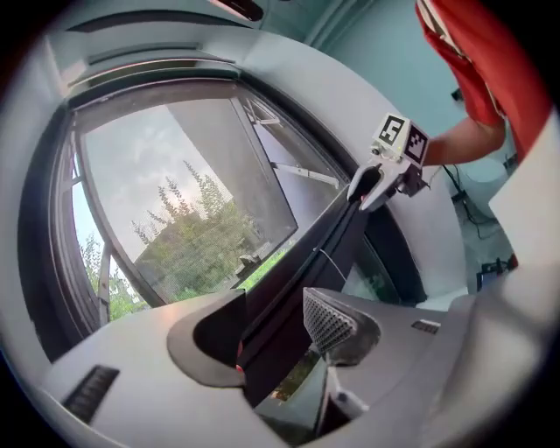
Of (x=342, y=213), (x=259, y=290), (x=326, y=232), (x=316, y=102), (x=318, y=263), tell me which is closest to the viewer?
(x=259, y=290)

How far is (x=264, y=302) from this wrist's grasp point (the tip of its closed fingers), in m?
0.06

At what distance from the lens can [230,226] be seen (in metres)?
0.51

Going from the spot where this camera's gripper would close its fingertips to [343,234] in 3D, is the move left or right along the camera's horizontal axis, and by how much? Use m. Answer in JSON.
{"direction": "right", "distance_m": 0.137}

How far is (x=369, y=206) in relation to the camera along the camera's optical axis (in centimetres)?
23.4

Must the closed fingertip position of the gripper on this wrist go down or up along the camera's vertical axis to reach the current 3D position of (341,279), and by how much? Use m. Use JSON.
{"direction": "down", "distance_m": 0.057}

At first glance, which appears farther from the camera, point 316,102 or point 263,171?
point 263,171

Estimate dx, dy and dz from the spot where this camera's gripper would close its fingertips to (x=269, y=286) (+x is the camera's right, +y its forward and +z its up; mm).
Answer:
(-21, 48, -27)

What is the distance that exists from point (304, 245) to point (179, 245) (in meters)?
0.41

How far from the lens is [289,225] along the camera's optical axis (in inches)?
26.91

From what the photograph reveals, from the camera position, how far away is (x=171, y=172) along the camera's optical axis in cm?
36.2

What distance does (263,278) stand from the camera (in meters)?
0.16

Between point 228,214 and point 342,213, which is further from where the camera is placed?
point 228,214

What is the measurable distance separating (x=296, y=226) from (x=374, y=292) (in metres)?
0.59

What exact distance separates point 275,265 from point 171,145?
21.01 inches

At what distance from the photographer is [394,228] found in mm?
439

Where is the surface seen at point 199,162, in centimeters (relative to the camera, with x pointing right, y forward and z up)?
(-29.6, 42.7, 22.8)

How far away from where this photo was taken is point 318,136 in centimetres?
43.0

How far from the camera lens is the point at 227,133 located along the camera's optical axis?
1.649 feet

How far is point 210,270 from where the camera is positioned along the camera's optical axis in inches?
17.03

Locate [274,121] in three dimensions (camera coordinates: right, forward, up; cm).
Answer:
(-2.2, 47.3, 42.6)

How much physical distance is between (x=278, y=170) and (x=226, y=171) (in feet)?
0.81

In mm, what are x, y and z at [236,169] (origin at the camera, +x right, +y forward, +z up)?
(-182, 529, 230)

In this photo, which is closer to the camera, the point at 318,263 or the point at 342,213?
the point at 318,263

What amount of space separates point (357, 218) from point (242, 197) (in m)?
0.44

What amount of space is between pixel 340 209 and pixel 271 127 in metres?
0.48

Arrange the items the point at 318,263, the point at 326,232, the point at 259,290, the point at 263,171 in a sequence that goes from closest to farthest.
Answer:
the point at 259,290 → the point at 318,263 → the point at 326,232 → the point at 263,171
